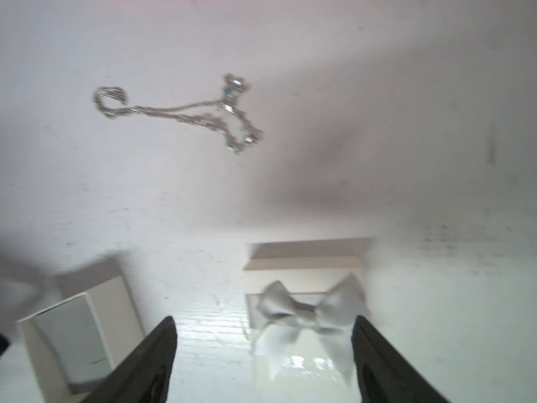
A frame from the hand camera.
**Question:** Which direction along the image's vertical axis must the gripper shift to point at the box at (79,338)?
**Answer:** Down

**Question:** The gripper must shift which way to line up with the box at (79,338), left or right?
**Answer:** Left

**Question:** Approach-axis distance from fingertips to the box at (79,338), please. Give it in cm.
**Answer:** Around 4.9 centimeters

